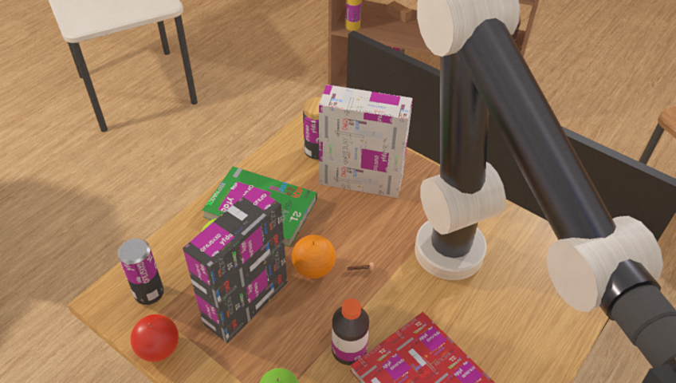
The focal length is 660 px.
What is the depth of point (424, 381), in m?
1.067
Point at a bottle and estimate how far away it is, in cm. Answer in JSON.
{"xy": [349, 332], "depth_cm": 103.3}
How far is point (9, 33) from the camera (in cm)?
309.0
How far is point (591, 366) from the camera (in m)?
2.009
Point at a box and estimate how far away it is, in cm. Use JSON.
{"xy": [238, 263], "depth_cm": 102.5}
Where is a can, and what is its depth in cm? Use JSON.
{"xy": [141, 271], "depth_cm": 109.9}
